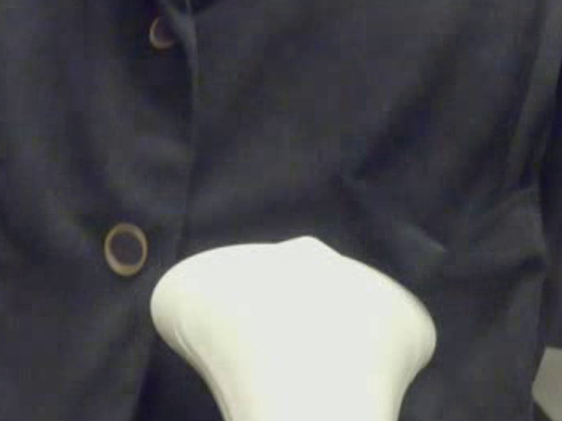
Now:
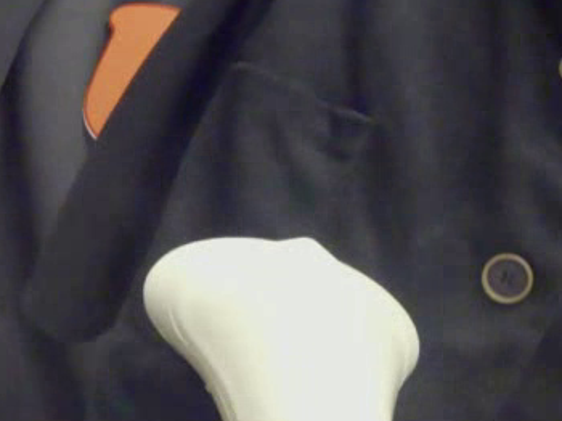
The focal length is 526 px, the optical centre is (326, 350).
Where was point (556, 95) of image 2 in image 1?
[144, 62]
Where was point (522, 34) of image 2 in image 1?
[107, 19]
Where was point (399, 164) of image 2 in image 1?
[17, 182]
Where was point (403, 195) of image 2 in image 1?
[25, 207]
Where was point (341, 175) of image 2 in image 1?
out of view
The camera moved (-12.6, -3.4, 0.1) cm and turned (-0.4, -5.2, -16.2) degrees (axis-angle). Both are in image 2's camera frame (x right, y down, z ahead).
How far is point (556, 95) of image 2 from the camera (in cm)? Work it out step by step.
Same point in image 1: (144, 62)
Lens distortion: too large to triangulate
Depth by eye ≈ 19.8 cm
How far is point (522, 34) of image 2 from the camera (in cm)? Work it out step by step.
Same point in image 1: (107, 19)
Lens distortion: too large to triangulate
Depth by eye ≈ 19.4 cm
